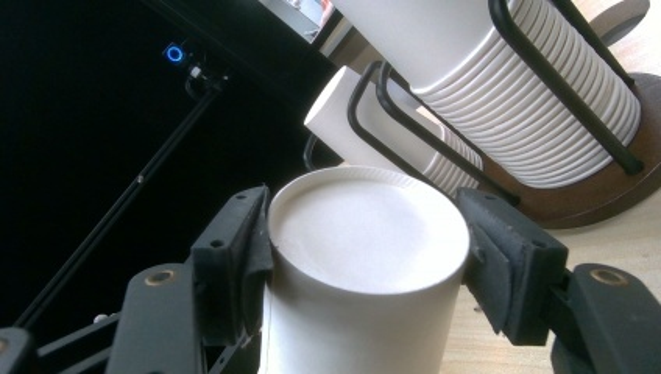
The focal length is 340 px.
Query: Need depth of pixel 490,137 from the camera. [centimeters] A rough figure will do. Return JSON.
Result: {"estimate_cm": 19}
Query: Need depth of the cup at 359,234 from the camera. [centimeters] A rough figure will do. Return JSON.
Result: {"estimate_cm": 9}
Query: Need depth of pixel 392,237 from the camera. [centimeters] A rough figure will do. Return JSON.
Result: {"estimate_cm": 9}
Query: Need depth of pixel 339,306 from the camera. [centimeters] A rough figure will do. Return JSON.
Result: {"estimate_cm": 7}
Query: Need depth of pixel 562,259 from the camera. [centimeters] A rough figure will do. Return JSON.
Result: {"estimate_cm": 7}
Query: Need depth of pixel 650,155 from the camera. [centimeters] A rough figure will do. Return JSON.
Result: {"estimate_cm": 17}
